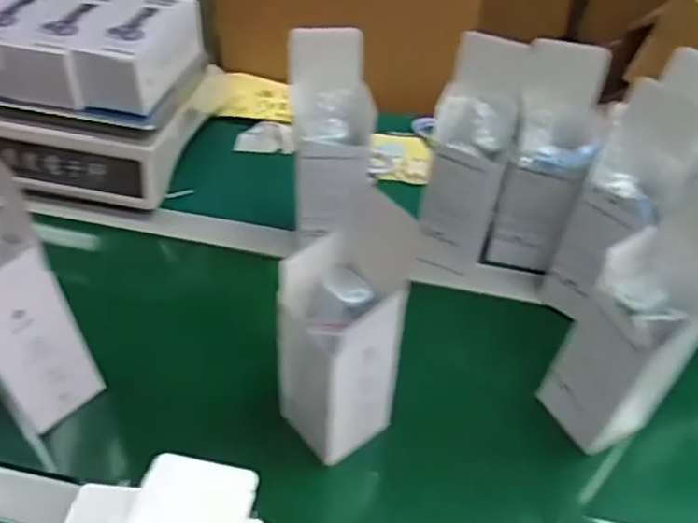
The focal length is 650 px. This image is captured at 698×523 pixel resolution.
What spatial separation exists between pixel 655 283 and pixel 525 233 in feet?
0.588

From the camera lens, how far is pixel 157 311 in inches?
32.31

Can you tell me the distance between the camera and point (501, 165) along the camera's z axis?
2.106 ft

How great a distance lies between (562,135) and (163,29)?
1.522 ft

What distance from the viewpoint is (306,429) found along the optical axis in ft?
1.862

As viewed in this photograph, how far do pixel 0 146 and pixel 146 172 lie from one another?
17.9 cm

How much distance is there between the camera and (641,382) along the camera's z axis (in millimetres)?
517

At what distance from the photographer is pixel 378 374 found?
0.530 m

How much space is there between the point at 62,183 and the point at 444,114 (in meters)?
0.459

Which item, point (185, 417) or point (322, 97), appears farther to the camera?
point (185, 417)

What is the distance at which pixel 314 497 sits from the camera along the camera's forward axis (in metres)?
0.783

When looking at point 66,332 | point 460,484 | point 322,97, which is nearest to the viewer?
point 66,332

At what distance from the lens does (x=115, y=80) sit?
0.710m

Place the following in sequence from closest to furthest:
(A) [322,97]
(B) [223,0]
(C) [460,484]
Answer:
(A) [322,97]
(C) [460,484]
(B) [223,0]

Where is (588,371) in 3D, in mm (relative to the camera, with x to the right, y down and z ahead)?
(206, 95, 562)

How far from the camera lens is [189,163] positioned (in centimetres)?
89.2

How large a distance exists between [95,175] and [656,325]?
2.034 feet

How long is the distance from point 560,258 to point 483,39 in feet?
0.764

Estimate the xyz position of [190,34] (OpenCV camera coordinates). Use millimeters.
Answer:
(-195, -279, 800)

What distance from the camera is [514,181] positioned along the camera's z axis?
2.182 feet

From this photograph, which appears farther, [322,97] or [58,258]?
[58,258]

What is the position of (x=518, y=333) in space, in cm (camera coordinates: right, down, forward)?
(19.1, 8.2, 73.7)
